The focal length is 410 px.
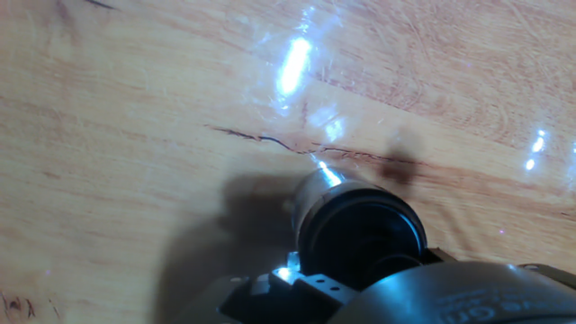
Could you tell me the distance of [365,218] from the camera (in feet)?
0.58

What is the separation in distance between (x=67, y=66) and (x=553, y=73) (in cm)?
35.6

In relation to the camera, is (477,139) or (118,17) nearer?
(118,17)

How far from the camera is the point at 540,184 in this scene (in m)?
0.32

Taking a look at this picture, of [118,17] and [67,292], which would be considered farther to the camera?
[67,292]

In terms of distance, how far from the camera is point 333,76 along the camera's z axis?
0.985ft

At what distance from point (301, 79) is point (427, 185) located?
125 millimetres

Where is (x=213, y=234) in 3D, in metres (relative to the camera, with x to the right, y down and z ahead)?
(-0.061, 0.054, 0.309)

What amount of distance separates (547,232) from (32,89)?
15.78 inches

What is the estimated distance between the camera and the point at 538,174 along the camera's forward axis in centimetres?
31.5

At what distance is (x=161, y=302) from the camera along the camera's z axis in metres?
0.31

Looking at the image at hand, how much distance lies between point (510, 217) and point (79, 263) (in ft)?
1.09

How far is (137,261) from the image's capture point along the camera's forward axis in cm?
30.9

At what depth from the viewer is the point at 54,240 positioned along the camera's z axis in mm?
304

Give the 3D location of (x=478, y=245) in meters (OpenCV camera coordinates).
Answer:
(0.144, 0.064, 0.319)

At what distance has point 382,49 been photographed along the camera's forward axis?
29.9cm

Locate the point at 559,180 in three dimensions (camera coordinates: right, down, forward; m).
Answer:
(0.205, 0.013, 0.316)

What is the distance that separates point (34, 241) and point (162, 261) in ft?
0.31

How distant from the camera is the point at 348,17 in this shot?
0.971 ft

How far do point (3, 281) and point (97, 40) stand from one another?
0.636 feet
